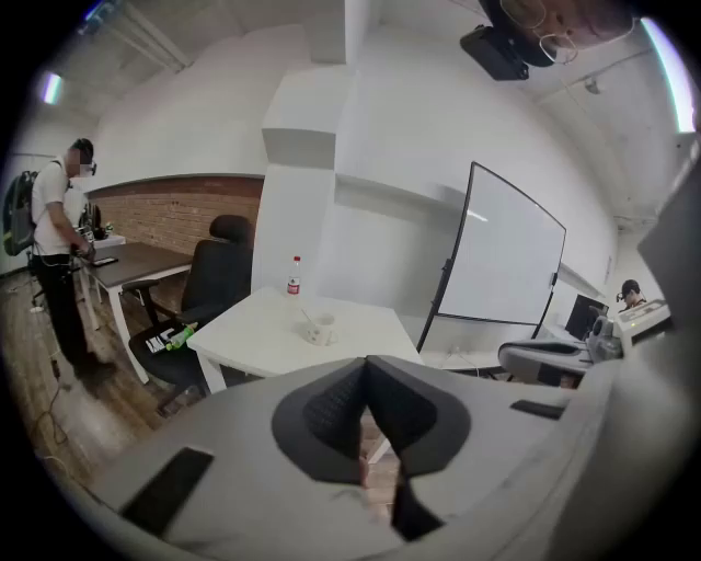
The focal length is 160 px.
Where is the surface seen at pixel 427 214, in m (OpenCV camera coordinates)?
(0.498, -0.441, 1.042)

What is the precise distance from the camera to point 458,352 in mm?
1286

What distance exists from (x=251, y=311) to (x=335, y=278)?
0.608m

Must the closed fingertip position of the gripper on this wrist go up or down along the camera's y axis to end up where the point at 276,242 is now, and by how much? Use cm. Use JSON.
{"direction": "up", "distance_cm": 25.8}

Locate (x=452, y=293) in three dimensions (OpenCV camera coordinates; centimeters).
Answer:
(55.1, 8.4, 85.2)

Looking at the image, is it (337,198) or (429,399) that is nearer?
(429,399)

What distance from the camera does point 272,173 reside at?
797 mm

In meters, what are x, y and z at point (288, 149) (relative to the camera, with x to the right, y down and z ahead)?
(-0.351, -0.680, 0.708)

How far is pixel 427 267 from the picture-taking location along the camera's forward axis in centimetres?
113.1

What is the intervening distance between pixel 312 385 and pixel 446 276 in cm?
90.1

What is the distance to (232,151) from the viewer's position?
2.591 ft

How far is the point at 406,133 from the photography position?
78.1 cm

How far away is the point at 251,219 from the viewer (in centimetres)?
103.5

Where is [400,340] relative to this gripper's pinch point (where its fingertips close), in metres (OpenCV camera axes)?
(0.185, 0.212, 0.558)

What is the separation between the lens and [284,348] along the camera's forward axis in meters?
0.480

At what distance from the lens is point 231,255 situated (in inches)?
37.37

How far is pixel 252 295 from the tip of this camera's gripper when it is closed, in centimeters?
82.3

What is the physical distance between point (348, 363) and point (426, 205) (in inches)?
46.71

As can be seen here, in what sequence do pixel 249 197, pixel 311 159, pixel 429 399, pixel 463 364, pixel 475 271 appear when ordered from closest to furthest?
pixel 429 399
pixel 311 159
pixel 475 271
pixel 249 197
pixel 463 364

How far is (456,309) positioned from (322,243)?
88.5cm

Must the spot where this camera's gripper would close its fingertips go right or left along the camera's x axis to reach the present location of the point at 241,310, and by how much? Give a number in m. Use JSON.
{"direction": "left", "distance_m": 0.477}

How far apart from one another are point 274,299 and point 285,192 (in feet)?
1.939

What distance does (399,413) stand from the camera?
68 millimetres

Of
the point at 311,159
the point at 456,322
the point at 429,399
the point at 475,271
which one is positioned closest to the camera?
the point at 429,399

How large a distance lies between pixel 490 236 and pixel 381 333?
0.831m

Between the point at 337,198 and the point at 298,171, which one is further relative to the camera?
the point at 337,198

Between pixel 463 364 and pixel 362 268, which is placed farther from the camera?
pixel 463 364
